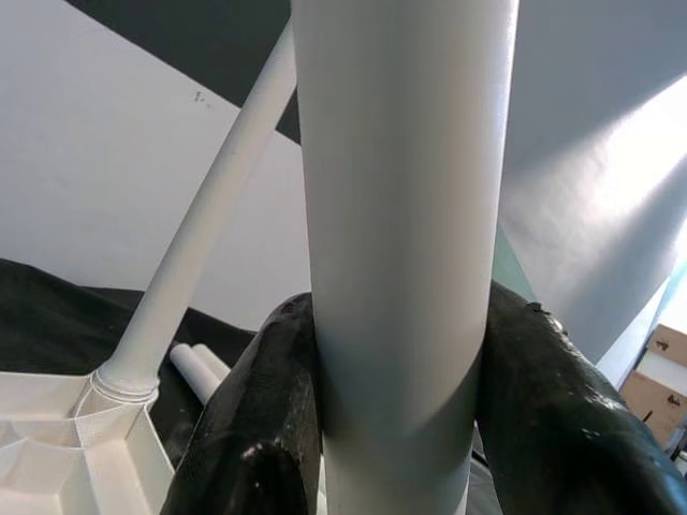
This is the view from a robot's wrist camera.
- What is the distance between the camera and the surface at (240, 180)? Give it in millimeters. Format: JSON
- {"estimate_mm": 363}
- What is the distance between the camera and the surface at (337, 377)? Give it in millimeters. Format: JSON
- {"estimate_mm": 75}
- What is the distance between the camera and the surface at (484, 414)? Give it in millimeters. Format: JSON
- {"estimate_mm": 76}
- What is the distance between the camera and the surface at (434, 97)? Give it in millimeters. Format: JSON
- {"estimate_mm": 59}
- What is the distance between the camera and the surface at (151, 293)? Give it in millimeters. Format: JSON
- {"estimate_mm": 366}
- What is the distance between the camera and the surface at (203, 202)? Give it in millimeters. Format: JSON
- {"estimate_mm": 358}
